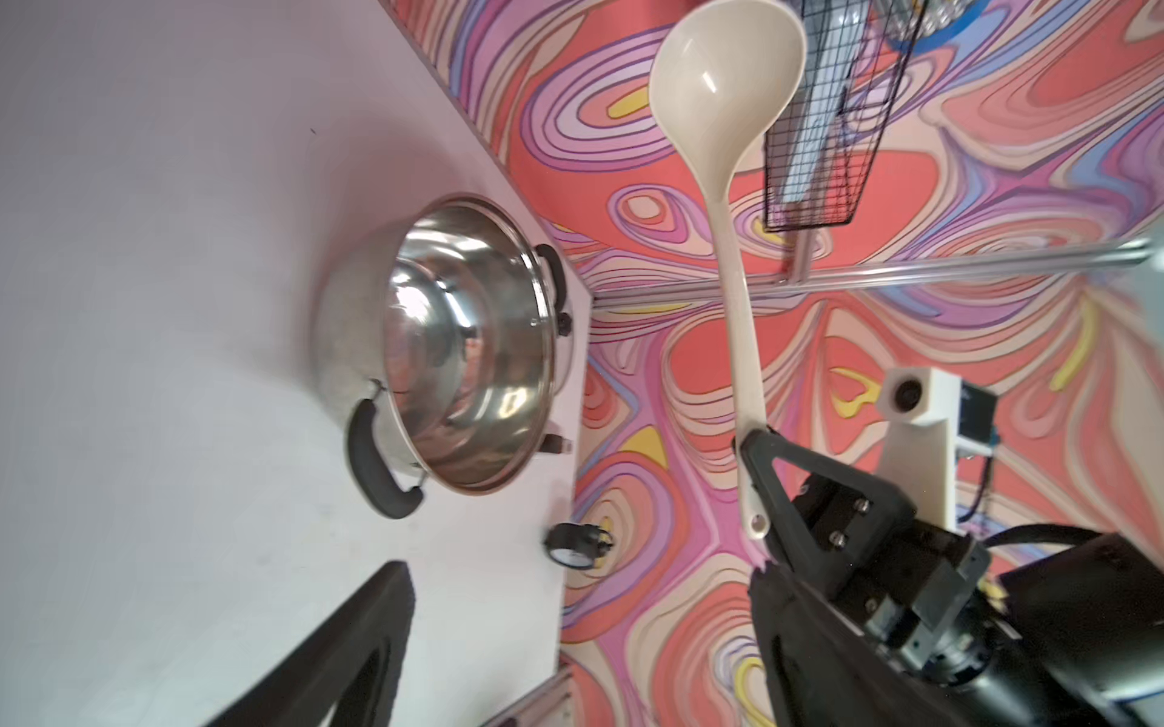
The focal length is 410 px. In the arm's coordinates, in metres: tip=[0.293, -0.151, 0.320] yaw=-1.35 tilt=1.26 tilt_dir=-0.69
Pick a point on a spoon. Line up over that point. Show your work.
Spoon: pixel (729, 62)
Spot straight below the gripper: (34, 501)
Offset right in the image ≈ 0.140 m
Offset up in the image ≈ 0.238 m
Image right, in the arm's axes = (cos(yaw), sin(yaw)) = (cos(-1.35), sin(-1.35)) = (0.219, -0.976)
Image up, in the arm's axes = (-sin(yaw), cos(yaw)) = (0.976, 0.219)
Move = offset right × image right + offset up × image up = 0.140 × (0.219, -0.976) + 0.238 × (0.976, 0.219) = (0.263, -0.085) m
Target = tip + move = (0.293, -0.151) + (0.263, -0.085) = (0.556, -0.236) m
Length of the move = √(0.263² + (-0.085)²) = 0.276 m
Lined up to begin with (within 0.02 m)? 0.276 ≥ 0.02, so no
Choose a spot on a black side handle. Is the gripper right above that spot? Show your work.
Black side handle: pixel (385, 495)
Spot straight below the gripper: (34, 501)
Offset right in the image ≈ 0.113 m
Offset up in the image ≈ -0.007 m
Image right, in the arm's axes = (cos(yaw), sin(yaw)) = (cos(-1.35), sin(-1.35)) = (0.219, -0.976)
Image up, in the arm's axes = (-sin(yaw), cos(yaw)) = (0.976, 0.219)
Move = offset right × image right + offset up × image up = 0.113 × (0.219, -0.976) + (-0.007) × (0.976, 0.219) = (0.018, -0.112) m
Target = tip + move = (0.293, -0.151) + (0.018, -0.112) = (0.311, -0.263) m
Length of the move = √(0.018² + (-0.112)²) = 0.113 m
Lined up (within 0.02 m)? 0.113 ≥ 0.02, so no
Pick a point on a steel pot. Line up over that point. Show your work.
Steel pot: pixel (438, 316)
Spot straight below the gripper: (34, 501)
Offset right in the image ≈ 0.272 m
Offset up in the image ≈ 0.155 m
Image right, in the arm's axes = (cos(yaw), sin(yaw)) = (cos(-1.35), sin(-1.35)) = (0.219, -0.976)
Image up, in the arm's axes = (-sin(yaw), cos(yaw)) = (0.976, 0.219)
Move = offset right × image right + offset up × image up = 0.272 × (0.219, -0.976) + 0.155 × (0.976, 0.219) = (0.211, -0.232) m
Target = tip + move = (0.293, -0.151) + (0.211, -0.232) = (0.504, -0.383) m
Length of the move = √(0.211² + (-0.232)²) = 0.314 m
Lined up to begin with (within 0.02 m)? 0.314 ≥ 0.02, so no
